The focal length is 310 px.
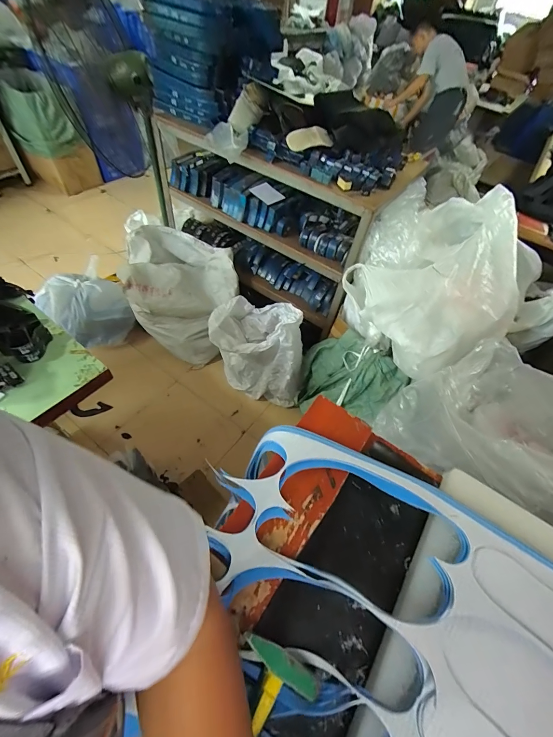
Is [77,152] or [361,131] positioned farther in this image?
[77,152]

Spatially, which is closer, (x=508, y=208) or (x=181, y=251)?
(x=508, y=208)

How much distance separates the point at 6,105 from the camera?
1554mm

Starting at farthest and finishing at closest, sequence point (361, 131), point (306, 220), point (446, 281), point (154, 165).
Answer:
1. point (154, 165)
2. point (306, 220)
3. point (361, 131)
4. point (446, 281)

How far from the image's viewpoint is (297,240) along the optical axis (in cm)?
133.1

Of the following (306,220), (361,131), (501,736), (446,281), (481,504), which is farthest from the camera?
(306,220)

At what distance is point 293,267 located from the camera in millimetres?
1584

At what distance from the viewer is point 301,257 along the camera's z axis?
1.335 m

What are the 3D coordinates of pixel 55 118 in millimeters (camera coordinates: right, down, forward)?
(-1128, -1276, 1579)

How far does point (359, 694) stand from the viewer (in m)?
0.330

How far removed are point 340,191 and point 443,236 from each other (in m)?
0.446

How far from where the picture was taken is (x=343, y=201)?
111.1 cm

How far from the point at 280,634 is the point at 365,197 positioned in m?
1.223

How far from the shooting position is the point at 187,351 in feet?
5.458

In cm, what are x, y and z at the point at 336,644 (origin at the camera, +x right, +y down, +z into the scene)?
(7.3, 33.5, 37.6)

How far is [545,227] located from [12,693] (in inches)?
60.60

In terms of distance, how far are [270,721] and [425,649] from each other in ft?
0.602

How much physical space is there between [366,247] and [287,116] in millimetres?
571

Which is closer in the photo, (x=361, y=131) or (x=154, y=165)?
(x=361, y=131)

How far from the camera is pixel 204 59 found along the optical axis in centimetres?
102.8

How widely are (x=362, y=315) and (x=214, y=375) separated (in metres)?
0.915

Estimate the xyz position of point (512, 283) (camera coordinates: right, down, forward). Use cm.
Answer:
(72.5, -26.2, 95.3)

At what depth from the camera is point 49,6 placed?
1.431 meters
